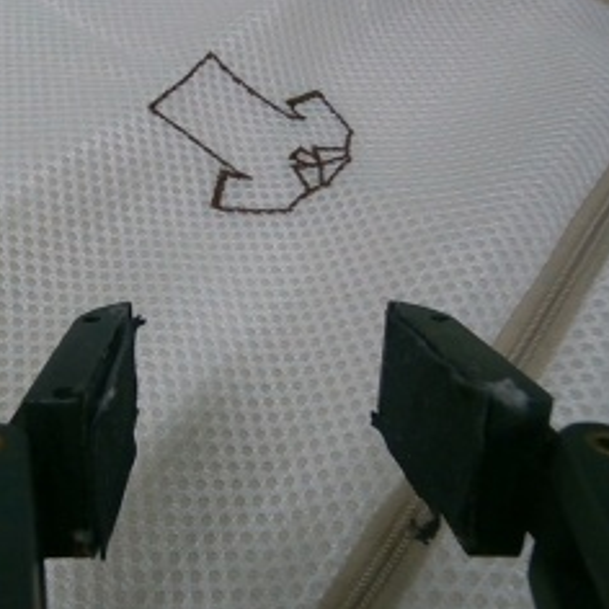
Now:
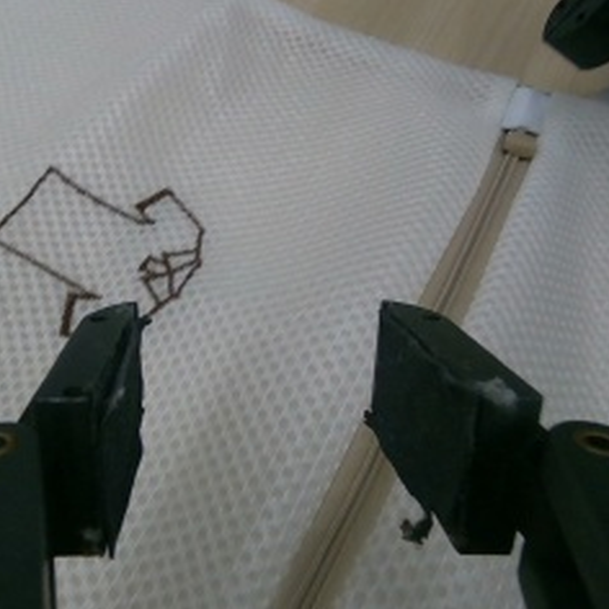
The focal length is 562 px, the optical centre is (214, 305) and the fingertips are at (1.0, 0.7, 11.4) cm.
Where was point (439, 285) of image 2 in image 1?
[593, 210]
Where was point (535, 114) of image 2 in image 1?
out of view
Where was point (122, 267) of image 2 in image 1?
[273, 153]
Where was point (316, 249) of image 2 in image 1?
[464, 160]
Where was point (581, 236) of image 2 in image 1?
out of view
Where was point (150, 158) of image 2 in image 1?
[303, 60]
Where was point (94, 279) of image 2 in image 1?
[245, 161]
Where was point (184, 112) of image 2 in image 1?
[337, 20]
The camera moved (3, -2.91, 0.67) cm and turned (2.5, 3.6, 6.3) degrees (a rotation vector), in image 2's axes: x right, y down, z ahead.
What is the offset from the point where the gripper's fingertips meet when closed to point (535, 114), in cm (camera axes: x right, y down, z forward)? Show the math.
Match in image 1: out of view, so can't triangulate
Depth ≈ 22.8 cm
Right of the camera ≈ 13.2 cm
Down from the camera ≈ -7.8 cm
From the fingertips = (right, down, depth) − fingertips = (13.2, -7.8, 22.8) − (1.0, 0.7, 11.4) = (12.2, -8.5, 11.4) cm
Between the fingers? no
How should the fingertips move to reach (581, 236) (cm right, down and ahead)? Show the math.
Match in image 1: out of view, so can't triangulate
Depth ≈ 19.6 cm
Right of the camera = (x − centre x) × depth ÷ focal length = (581 − 214) × 19.6 ÷ 562 = 12.8 cm
Down from the camera = (y − centre y) × depth ÷ focal length = (236 − 305) × 19.6 ÷ 562 = -2.4 cm
From the fingertips = (right, down, depth) − fingertips = (12.8, -2.4, 19.6) − (1.0, 0.7, 11.4) = (11.8, -3.1, 8.2) cm
Between the fingers? no
